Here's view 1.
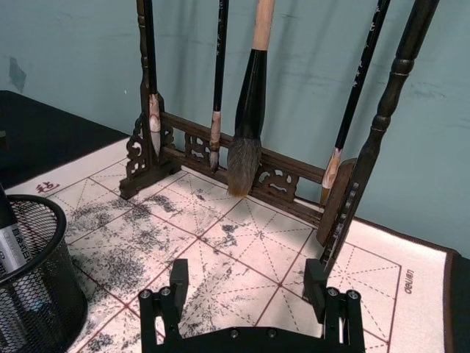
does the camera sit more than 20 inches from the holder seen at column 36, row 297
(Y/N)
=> N
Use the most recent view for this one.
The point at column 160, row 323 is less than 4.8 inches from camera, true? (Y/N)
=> N
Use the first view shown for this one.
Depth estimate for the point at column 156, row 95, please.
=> The camera is 12.3 inches from the point at column 156, row 95.
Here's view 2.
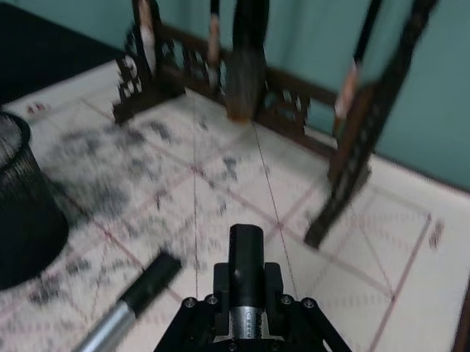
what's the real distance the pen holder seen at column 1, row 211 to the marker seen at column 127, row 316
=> approx 3.8 inches
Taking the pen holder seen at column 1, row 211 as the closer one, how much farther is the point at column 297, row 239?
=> Roughly 3.1 inches farther from the camera.
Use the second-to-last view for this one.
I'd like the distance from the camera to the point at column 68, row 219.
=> It's 12.9 inches away.
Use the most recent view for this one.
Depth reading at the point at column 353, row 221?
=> The camera is 11.1 inches from the point at column 353, row 221.
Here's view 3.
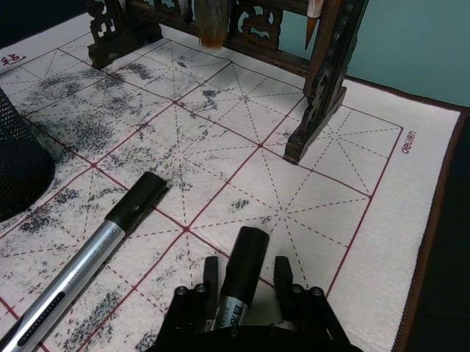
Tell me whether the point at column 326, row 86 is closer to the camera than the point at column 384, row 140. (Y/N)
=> Y
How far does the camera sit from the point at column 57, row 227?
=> I'd say 7.9 inches.
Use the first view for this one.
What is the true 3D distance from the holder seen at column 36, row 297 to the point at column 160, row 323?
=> Best guess: 3.8 inches.
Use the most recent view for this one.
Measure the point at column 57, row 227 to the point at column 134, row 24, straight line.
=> It comes to 9.9 inches.
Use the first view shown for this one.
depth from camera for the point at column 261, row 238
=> 12.9 inches, roughly.
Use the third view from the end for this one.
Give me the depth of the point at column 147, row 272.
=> Depth: 10.8 inches.
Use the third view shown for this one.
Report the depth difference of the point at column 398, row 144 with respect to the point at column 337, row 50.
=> The point at column 398, row 144 is 2.4 inches farther back.
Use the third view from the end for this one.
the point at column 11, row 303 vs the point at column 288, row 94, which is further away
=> The point at column 288, row 94, by depth.
